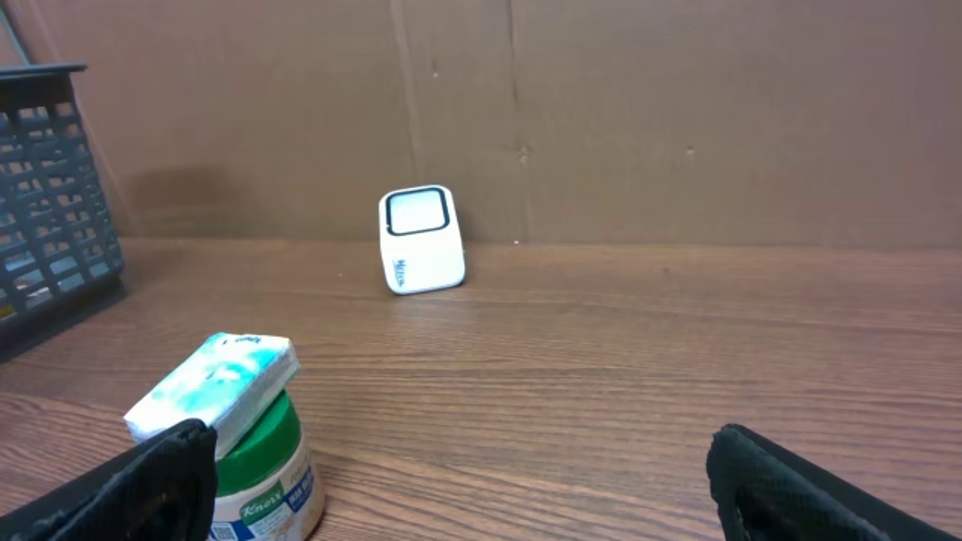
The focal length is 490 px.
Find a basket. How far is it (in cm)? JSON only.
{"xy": [62, 260], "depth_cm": 55.1}
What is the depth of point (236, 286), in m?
0.629
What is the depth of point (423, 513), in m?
0.294
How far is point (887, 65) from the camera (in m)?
0.451
